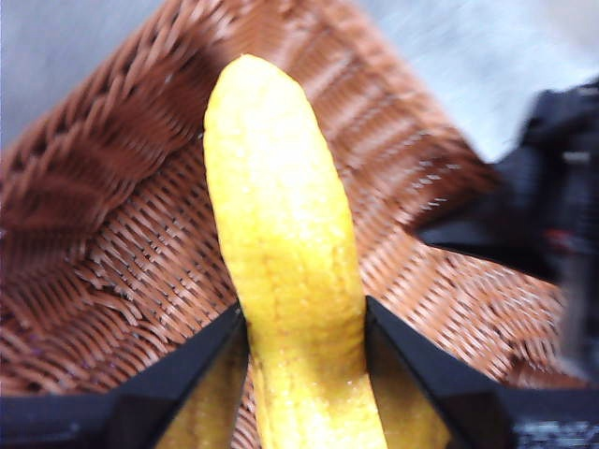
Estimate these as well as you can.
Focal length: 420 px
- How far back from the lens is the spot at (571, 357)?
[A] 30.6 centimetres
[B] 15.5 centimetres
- B
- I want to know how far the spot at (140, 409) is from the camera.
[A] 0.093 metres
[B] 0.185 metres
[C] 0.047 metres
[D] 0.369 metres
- A
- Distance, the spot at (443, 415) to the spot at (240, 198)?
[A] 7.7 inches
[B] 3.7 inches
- B
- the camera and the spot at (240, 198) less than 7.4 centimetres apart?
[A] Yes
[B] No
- B
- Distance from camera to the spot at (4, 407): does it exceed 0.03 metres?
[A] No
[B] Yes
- B
